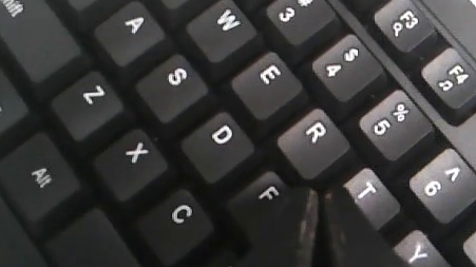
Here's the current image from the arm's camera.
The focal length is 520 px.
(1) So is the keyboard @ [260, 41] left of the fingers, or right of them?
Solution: Left, judging by the image.
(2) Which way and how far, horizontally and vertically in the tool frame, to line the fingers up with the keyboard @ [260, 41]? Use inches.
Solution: Move the gripper 0.6 inches left and 1.7 inches up.
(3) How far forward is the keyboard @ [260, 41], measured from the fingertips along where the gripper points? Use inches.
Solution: Approx. 1.3 inches.
